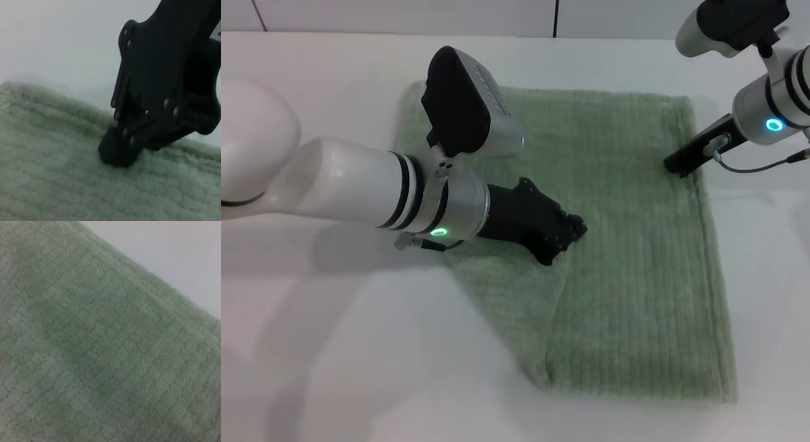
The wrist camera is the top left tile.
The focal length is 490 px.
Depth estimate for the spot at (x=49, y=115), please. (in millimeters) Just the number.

326

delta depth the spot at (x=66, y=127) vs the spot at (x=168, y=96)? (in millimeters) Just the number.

76

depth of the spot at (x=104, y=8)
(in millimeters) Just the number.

479

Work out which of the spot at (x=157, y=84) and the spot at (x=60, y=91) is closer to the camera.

spot at (x=157, y=84)

